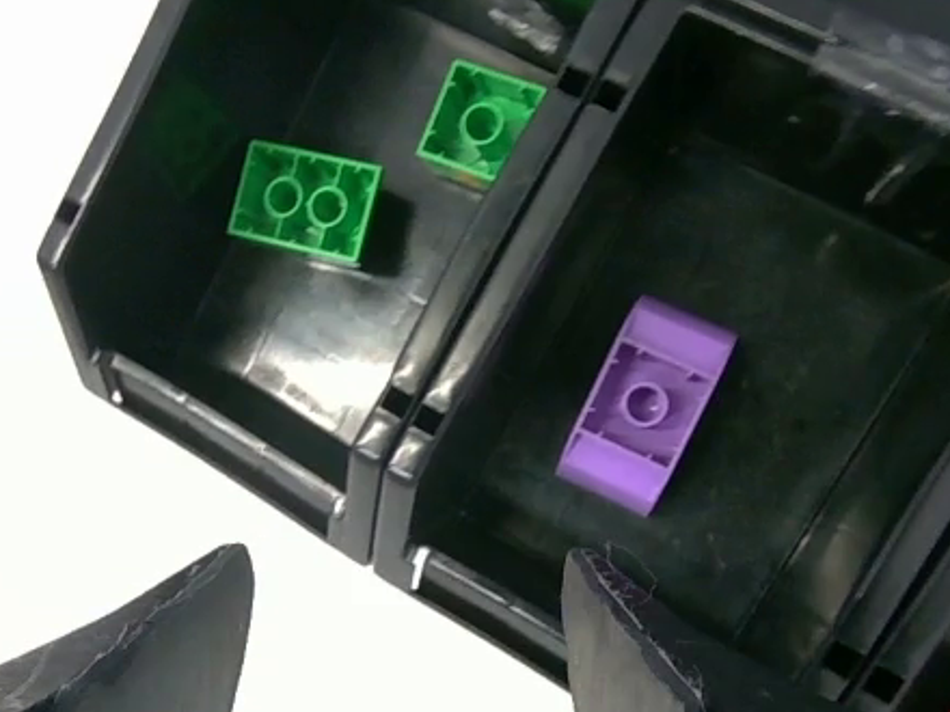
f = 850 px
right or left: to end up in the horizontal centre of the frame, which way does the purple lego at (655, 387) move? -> left
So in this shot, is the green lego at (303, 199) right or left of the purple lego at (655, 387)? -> left
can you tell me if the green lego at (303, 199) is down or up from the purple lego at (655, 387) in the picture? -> up
